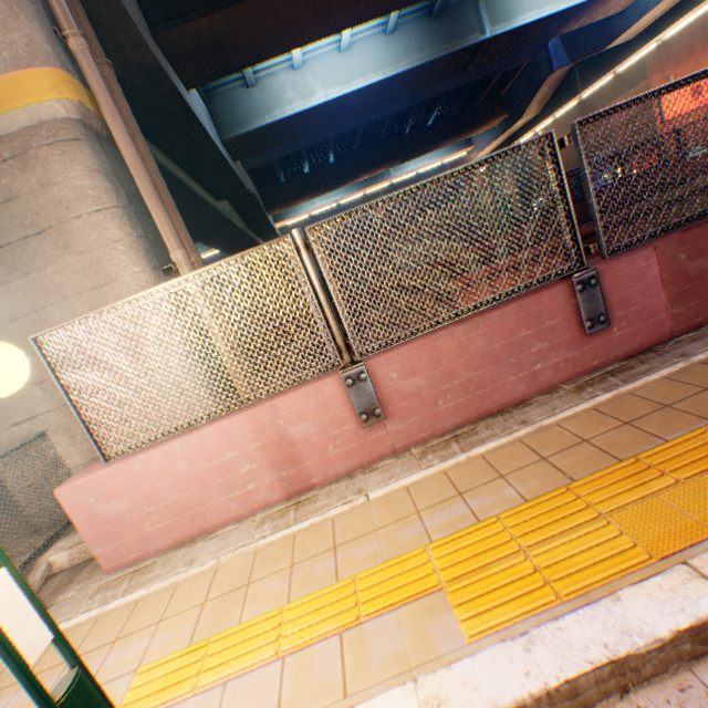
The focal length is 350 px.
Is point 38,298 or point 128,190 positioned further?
point 128,190

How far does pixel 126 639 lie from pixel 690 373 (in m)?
4.88

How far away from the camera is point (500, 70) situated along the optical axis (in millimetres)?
20375

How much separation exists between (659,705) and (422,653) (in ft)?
3.07

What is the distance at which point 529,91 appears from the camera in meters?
21.5

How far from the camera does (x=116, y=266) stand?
4.31 metres

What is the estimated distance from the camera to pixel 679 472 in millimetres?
2115

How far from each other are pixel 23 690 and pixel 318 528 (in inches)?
88.4

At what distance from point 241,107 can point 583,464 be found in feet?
49.0

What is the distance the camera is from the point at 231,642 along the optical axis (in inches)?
85.7

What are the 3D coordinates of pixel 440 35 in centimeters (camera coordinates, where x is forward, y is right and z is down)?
(1280, 314, -1150)

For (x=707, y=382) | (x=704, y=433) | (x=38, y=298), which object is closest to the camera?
(x=704, y=433)

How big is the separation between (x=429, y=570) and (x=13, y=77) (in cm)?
618

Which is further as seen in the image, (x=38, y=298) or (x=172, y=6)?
(x=172, y=6)

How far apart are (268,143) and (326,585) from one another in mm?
15833

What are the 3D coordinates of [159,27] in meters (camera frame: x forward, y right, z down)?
(7.37, -4.04, -6.80)

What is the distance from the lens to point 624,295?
11.2 feet

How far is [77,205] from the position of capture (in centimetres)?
414

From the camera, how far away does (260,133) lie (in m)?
13.1

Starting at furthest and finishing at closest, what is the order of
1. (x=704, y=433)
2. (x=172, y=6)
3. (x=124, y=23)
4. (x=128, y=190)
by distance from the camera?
(x=172, y=6) → (x=124, y=23) → (x=128, y=190) → (x=704, y=433)

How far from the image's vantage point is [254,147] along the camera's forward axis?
14.1m

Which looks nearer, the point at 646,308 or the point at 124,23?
the point at 646,308

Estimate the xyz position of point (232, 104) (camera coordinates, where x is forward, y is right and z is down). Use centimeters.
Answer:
(1252, -428, -882)
